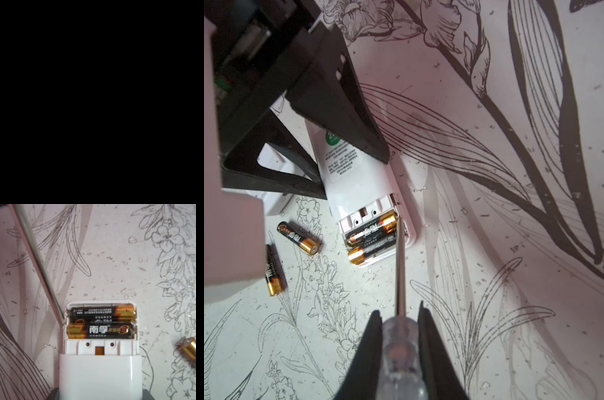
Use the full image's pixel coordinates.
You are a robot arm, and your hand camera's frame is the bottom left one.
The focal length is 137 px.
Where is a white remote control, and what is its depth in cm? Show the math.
Position in the image: (100, 380)
Edges: (59, 372), (141, 372)
Size in pixels = 141 − 59 = 82 px
Physical size ≈ 5.2 cm
Depth = focal length × physical size / size in pixels = 137 × 5.2 / 82 = 8.7 cm
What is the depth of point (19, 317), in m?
0.11
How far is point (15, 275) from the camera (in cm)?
11.6
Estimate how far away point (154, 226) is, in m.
0.11
